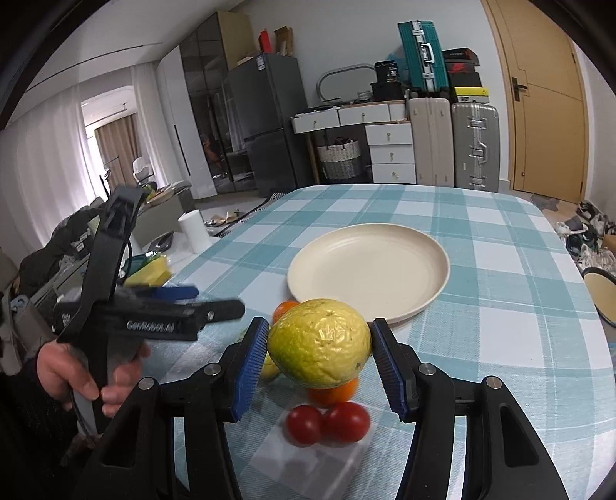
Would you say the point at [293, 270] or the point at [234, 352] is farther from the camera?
point at [293, 270]

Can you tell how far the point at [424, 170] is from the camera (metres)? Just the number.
1.555

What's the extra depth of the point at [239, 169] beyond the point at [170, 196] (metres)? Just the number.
1.399

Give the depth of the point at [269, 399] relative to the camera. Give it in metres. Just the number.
0.190

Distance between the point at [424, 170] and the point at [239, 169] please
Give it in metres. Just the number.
2.038

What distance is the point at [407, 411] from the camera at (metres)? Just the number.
0.062

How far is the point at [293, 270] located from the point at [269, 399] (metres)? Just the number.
0.168

